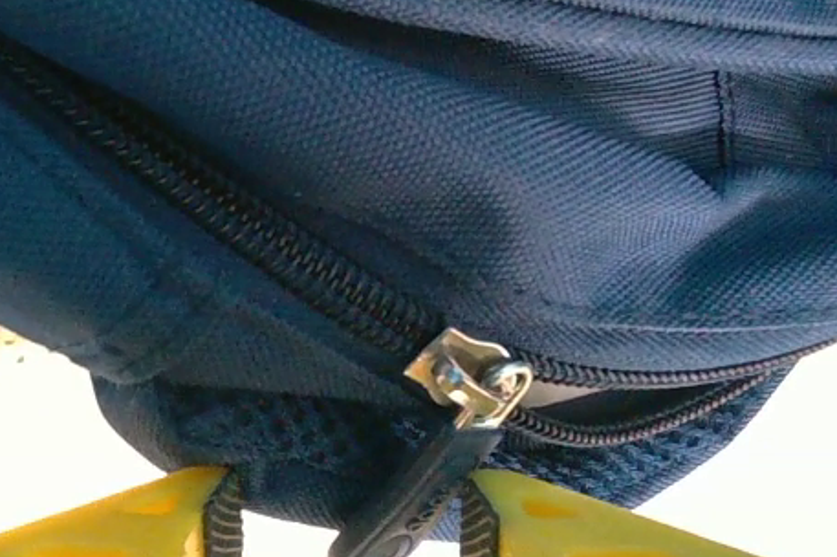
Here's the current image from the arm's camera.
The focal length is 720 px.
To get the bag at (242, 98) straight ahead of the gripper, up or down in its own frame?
Up.
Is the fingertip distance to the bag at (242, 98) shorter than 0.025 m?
No.
